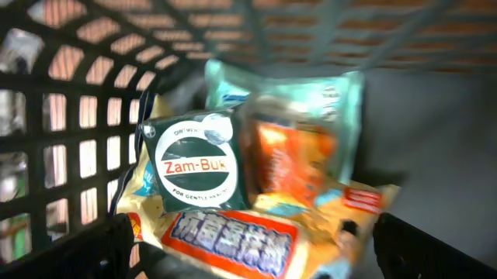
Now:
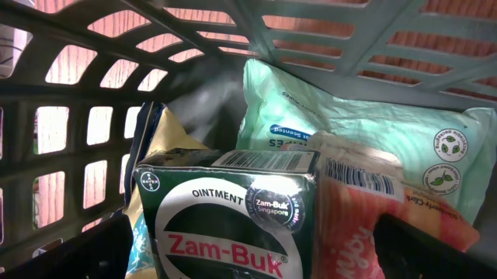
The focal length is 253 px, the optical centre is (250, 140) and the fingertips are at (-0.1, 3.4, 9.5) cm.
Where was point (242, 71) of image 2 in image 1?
[204, 68]
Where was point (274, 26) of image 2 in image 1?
[213, 36]
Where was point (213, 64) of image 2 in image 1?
[185, 68]
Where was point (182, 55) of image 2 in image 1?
[164, 62]
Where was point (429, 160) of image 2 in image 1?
[320, 104]
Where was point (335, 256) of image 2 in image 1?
[264, 169]
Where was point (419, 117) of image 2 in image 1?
[312, 81]
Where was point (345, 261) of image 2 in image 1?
[272, 172]
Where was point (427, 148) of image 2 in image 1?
[318, 97]
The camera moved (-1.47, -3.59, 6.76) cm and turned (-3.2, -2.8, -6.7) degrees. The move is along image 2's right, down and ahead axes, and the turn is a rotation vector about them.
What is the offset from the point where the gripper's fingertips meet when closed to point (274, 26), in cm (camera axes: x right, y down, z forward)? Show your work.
Same point in image 1: (213, 36)
Lens distortion: small
With the camera's turn undone = (213, 36) rotated by (3.2, 2.8, 6.7) degrees = (238, 17)
Shift in x = 238 - 274 = -36 px
Pixels from centre = 238 - 250 = -12 px
Depth = (focal length × move right - pixels from centre × move ahead) / shift = (253 × (-1.47) - (-12) × 6.76) / (-36) = (-371.91 - (-81.12)) / (-36) = -290.79 / (-36) = 8.1 cm
Right of the camera = (x - centre x) × depth / focal length = (274 - 250) × 8.1 / 253 = 0.8 cm
Down from the camera = (y - centre y) × depth / focal length = (26 - 140) × 8.1 / 253 = -3.6 cm
Offset = (right, down, depth) - fingertips = (0.8, -3.6, 8.1) - (-0.1, 3.4, 9.5) = (0.9, -7.0, -1.4) cm
Between the fingers? no
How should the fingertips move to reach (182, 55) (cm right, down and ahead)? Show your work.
Same point in image 1: (164, 62)
Lens distortion: small, but the point shifts too little to triangulate reliably
Depth ≈ 12.9 cm
Right of the camera = (x - centre x) × depth / focal length = (182 - 250) × 12.9 / 253 = -3.5 cm
Down from the camera = (y - centre y) × depth / focal length = (55 - 140) × 12.9 / 253 = -4.3 cm
Offset = (right, down, depth) - fingertips = (-3.5, -4.3, 12.9) - (-0.1, 3.4, 9.5) = (-3.4, -7.7, 3.4) cm
Between the fingers? no
